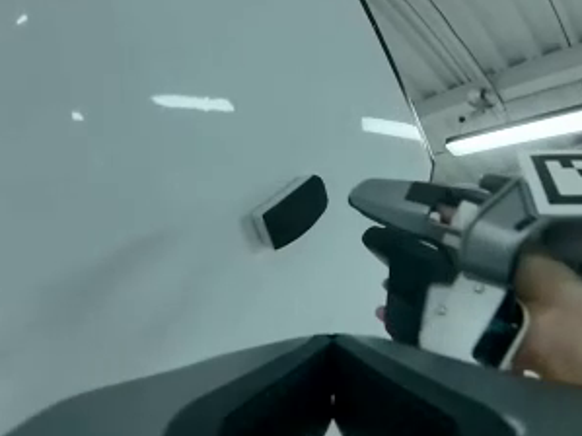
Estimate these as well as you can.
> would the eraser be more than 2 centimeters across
yep
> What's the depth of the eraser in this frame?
It's roughly 34.6 centimeters from the lens.
